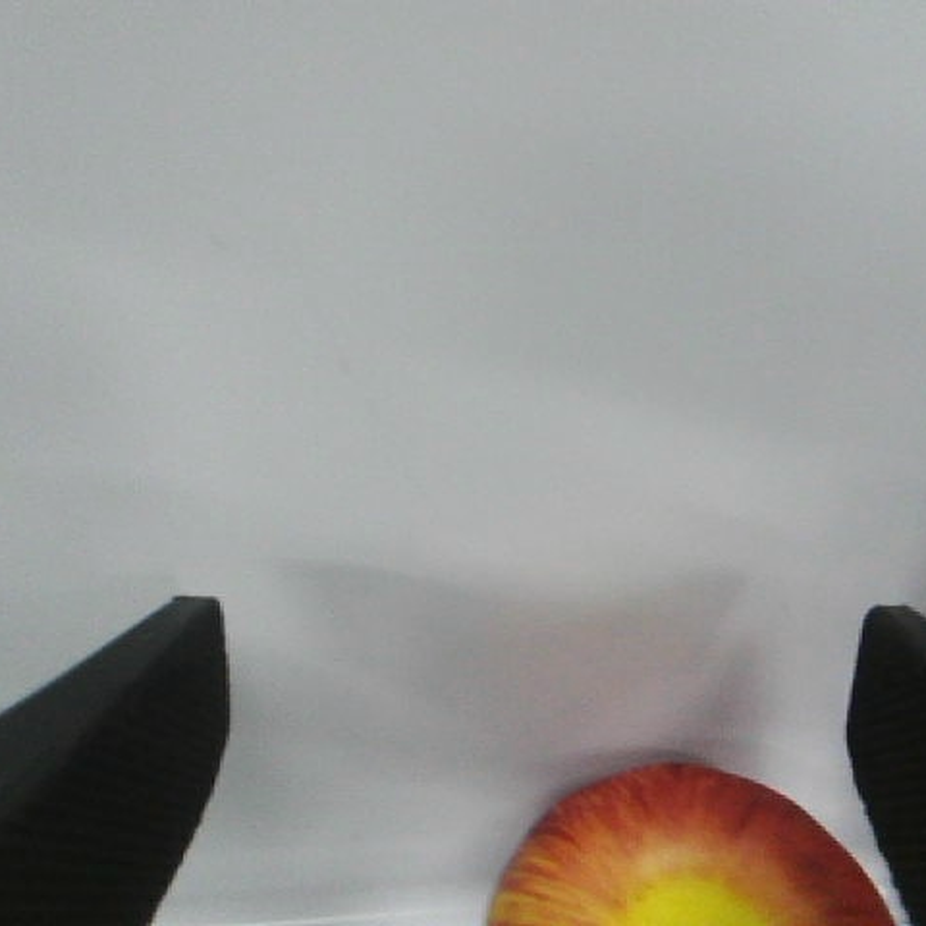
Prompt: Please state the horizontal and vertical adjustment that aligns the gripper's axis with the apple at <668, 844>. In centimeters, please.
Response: Shift 2.2 cm to the right and 6.3 cm down.

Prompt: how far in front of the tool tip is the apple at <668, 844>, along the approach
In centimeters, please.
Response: 3.5 cm or so.

